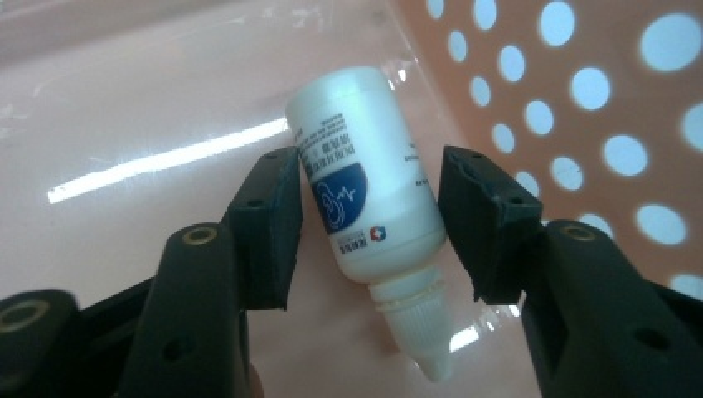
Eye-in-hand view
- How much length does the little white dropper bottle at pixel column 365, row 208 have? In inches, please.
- 3.2 inches
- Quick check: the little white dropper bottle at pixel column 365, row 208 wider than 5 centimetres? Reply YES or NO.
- NO
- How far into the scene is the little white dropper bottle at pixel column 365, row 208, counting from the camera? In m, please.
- 0.086 metres
